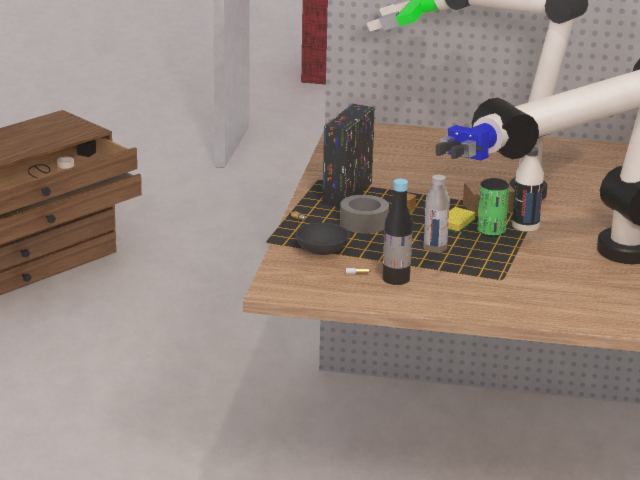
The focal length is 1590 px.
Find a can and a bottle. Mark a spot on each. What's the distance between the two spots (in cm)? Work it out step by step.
Can: pixel (493, 207), depth ≈ 363.4 cm
Bottle: pixel (528, 193), depth ≈ 365.9 cm
Offset in the image plane ≈ 9.0 cm
Depth offset = 365.9 − 363.4 = 2.5 cm
Total distance = √(offset in the image plane² + depth offset²) = √(9.0² + 2.5²) = 9.3 cm
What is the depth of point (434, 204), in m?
3.537
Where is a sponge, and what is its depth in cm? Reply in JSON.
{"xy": [460, 219], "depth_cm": 369.0}
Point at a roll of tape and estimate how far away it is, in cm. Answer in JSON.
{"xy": [363, 213], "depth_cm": 365.4}
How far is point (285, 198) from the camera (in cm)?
580.1
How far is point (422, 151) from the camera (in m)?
4.134
